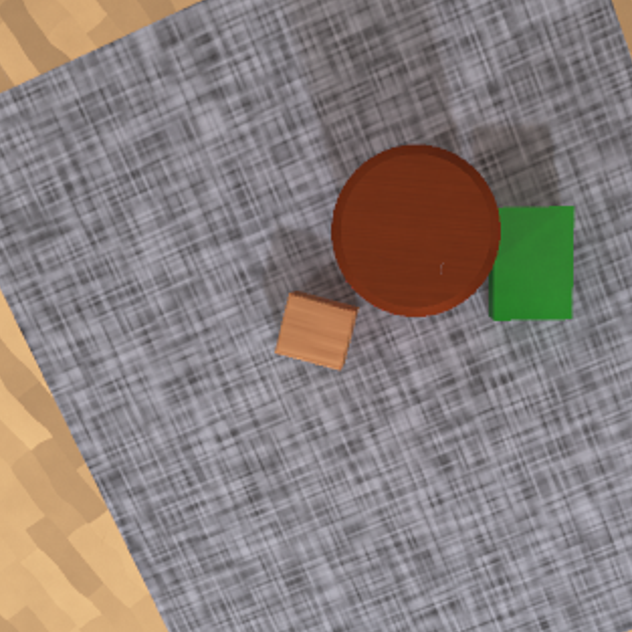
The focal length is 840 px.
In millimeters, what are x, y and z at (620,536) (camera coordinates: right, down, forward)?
(170, 122, 445)

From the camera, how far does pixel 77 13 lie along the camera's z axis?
0.458 metres

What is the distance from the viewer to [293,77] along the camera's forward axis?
1.469 feet

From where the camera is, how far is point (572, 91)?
432 mm

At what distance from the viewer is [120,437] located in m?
0.473

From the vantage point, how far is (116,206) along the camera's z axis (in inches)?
18.24

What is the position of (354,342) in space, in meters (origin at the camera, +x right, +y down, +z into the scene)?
(0.021, 0.014, 0.454)

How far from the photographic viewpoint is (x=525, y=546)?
1.481 feet

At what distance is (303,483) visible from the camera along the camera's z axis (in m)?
0.463

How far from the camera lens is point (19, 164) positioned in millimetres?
467
